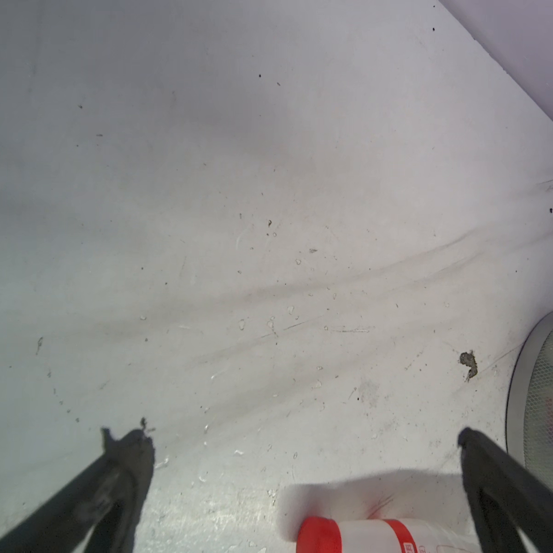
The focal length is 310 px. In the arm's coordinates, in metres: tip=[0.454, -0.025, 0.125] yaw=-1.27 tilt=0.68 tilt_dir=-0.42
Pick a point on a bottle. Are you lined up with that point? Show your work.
Bottle: pixel (407, 534)
Where the gripper would land, going straight down: (228, 366)
Offset right in the image ~ 0.119 m
Offset up in the image ~ -0.117 m
Image right, in the arm's axes = (cos(yaw), sin(yaw)) = (cos(-1.27), sin(-1.27)) = (0.296, -0.955)
Image up, in the arm's axes = (-sin(yaw), cos(yaw)) = (0.955, 0.296)
Move = offset right * image right + offset up * image up = 0.119 * (0.296, -0.955) + (-0.117) * (0.955, 0.296) = (-0.077, -0.148) m
New position = tip + move = (0.454, -0.025) + (-0.077, -0.148) = (0.377, -0.173) m
Length of the move = sqrt((-0.077)**2 + (-0.148)**2) = 0.167 m
Lined up (within 0.02 m)? 0.167 >= 0.02, so no
